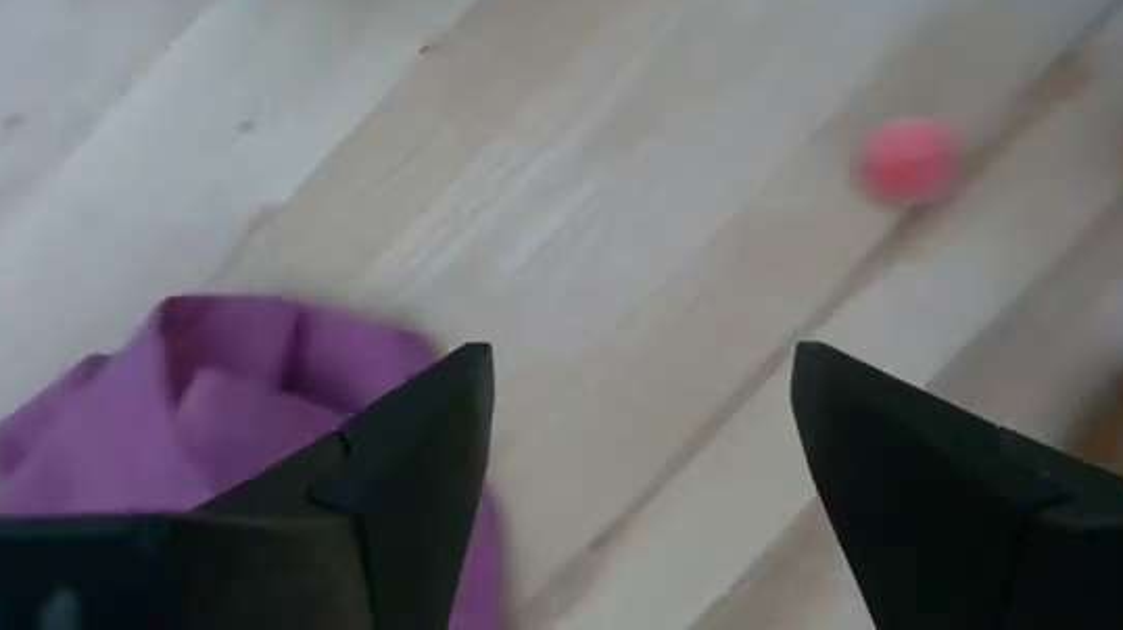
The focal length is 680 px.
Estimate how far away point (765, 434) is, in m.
0.252
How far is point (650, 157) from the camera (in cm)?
26.8
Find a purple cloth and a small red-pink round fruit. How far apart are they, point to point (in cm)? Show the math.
Purple cloth: at (241, 376), depth ≈ 23.6 cm
Small red-pink round fruit: at (909, 157), depth ≈ 23.5 cm
Difference in the image plane ≈ 24.6 cm
Depth difference = 23.6 - 23.5 = 0.1 cm
Straight-line distance = √(difference in the image plane² + depth difference²) = √(24.6² + 0.1²) = 24.6 cm
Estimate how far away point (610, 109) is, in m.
0.272
